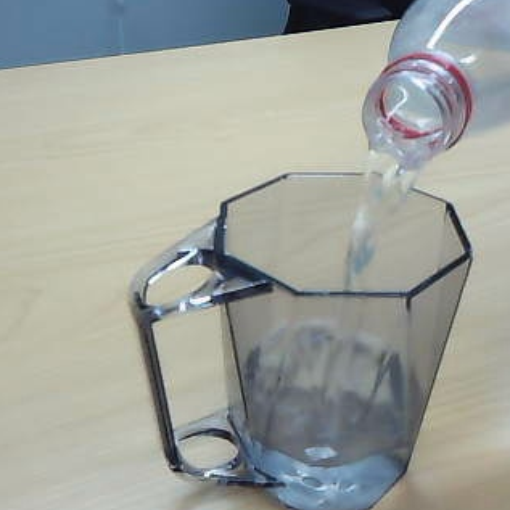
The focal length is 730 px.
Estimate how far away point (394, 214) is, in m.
0.251
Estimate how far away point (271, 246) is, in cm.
25.8
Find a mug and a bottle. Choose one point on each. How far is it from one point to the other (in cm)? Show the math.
Mug: at (329, 361), depth ≈ 21.7 cm
Bottle: at (468, 52), depth ≈ 22.8 cm
Gap in the image plane ≈ 10.5 cm
Depth gap = 22.8 - 21.7 = 1.1 cm
Straight-line distance = √(gap in the image plane² + depth gap²) = √(10.5² + 1.1²) = 10.6 cm
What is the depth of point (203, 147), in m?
0.532
